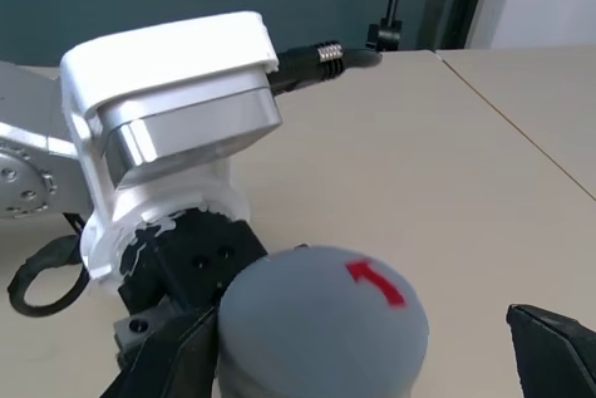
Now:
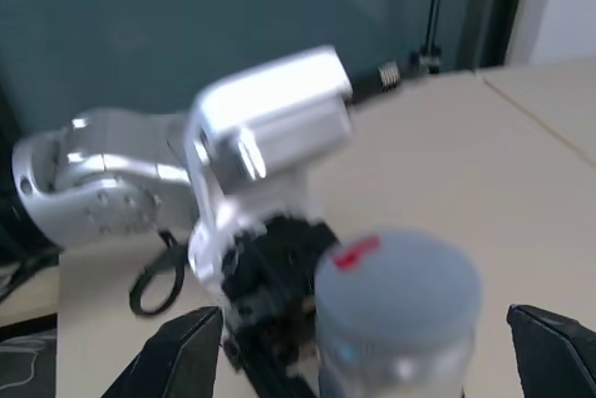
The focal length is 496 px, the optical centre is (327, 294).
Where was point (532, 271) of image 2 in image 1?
[480, 267]
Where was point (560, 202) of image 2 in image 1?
[512, 196]
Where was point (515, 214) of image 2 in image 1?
[466, 205]
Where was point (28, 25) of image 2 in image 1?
out of view
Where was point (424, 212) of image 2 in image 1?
[375, 198]
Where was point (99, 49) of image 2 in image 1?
out of view
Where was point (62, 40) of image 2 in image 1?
out of view
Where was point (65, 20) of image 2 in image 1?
out of view
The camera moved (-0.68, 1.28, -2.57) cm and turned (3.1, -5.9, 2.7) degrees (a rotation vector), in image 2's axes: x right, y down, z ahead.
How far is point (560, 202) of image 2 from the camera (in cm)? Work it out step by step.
Match in image 1: (512, 196)
Lens distortion: small
Corrected for the turn = (512, 196) rotated by (-3.1, 5.9, -2.7) degrees = (566, 210)
Disparity in y = 210 - 202 = 8 px, too small to triangulate
Depth: about 54.2 cm
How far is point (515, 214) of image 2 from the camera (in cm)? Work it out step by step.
Match in image 1: (466, 205)
Lens distortion: small
Corrected for the turn = (466, 205) rotated by (-3.1, 5.9, -2.7) degrees = (518, 222)
Disparity in y = 222 - 214 = 8 px, too small to triangulate
Depth: about 52.6 cm
